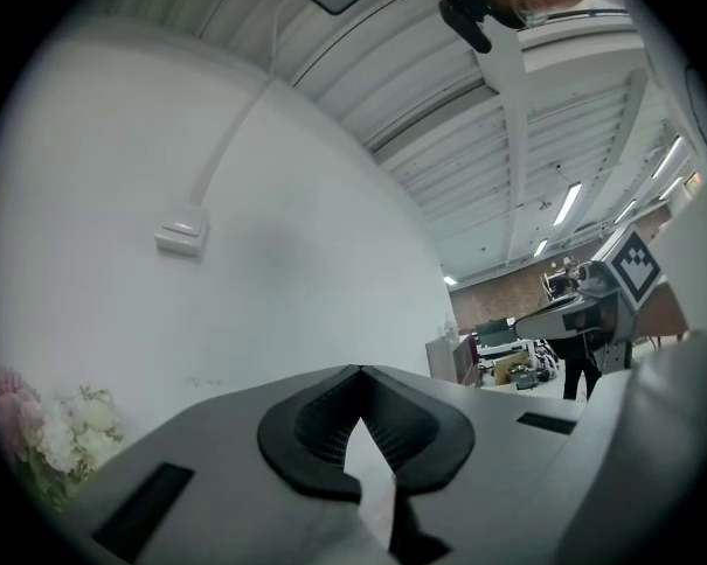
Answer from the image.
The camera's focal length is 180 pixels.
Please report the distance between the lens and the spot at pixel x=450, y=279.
~507.0cm.

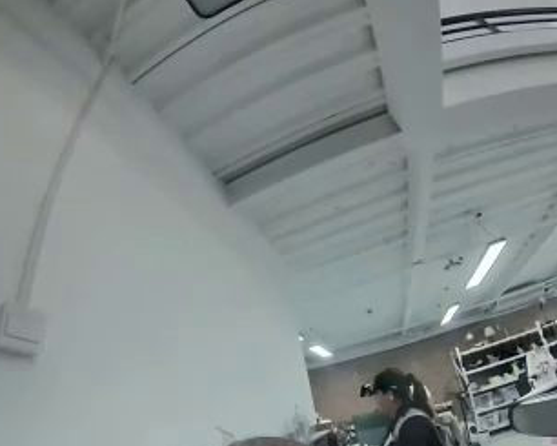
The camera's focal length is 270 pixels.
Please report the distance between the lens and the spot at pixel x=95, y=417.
~42.5cm.

